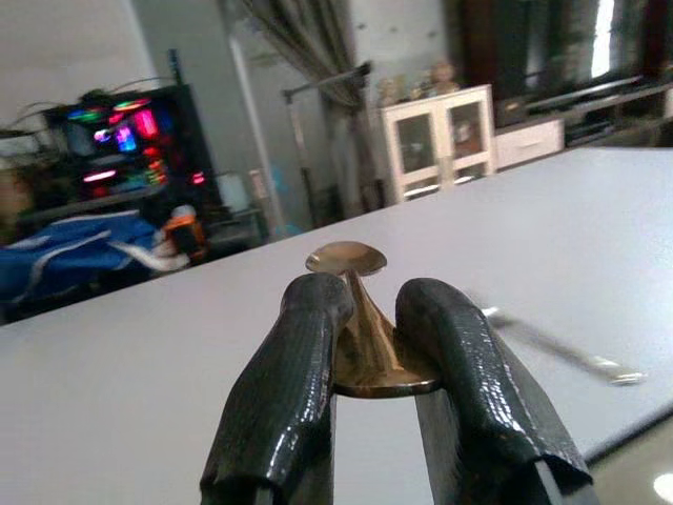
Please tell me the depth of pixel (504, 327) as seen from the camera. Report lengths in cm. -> Around 41.7 centimetres.
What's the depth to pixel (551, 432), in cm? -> 6.0 centimetres.
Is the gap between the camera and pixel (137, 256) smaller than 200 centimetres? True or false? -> true
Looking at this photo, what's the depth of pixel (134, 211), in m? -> Somewhere near 0.941 metres.
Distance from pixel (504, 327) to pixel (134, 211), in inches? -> Around 32.4 inches.
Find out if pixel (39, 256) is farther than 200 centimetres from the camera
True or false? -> false
